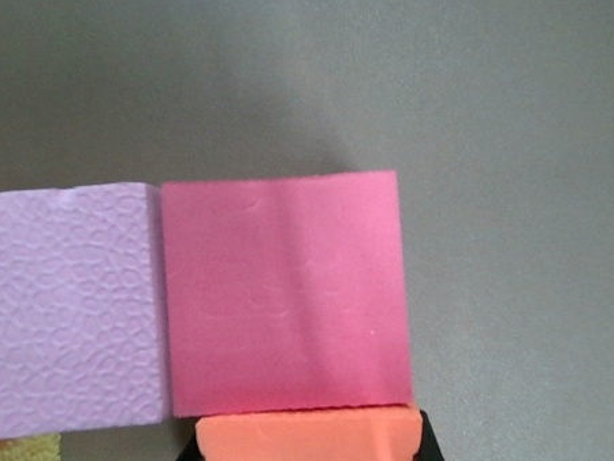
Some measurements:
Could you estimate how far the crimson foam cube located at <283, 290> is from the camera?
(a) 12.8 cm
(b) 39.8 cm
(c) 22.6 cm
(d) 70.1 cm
(a) 12.8 cm
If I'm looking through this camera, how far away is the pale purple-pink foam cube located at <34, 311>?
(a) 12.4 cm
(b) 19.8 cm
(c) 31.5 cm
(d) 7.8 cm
(a) 12.4 cm
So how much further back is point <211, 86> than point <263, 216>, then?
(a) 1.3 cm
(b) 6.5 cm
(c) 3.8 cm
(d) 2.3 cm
(b) 6.5 cm
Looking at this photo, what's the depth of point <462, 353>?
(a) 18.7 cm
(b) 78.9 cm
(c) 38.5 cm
(a) 18.7 cm
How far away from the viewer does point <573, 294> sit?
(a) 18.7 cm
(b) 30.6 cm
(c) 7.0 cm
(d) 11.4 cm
(a) 18.7 cm
